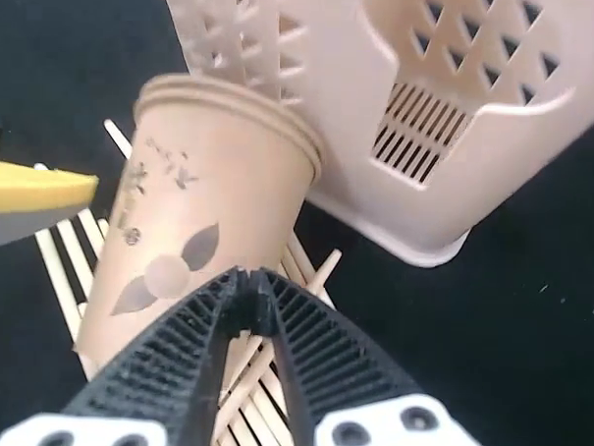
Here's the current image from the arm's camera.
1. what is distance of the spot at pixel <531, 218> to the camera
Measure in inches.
8.1 in
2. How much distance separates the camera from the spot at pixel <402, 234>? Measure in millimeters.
188 mm
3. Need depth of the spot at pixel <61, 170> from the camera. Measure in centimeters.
21.3 cm
